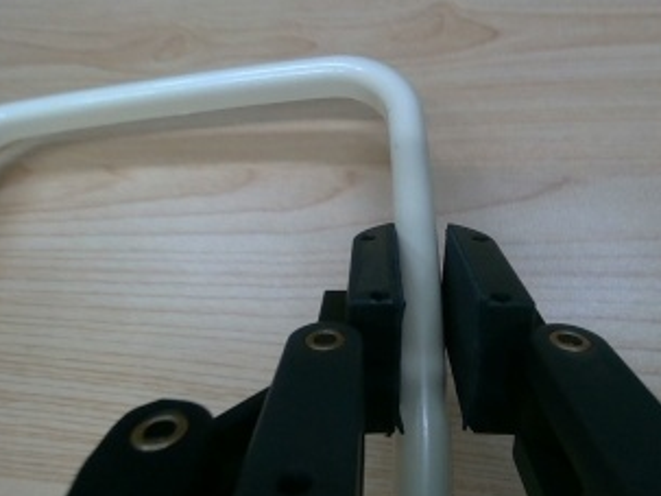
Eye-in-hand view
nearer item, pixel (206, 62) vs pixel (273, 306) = pixel (273, 306)
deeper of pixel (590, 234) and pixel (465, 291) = pixel (590, 234)
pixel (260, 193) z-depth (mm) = 155
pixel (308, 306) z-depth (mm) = 136
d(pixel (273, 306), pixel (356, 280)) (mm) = 60
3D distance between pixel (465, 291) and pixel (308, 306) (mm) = 63
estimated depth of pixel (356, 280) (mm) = 83
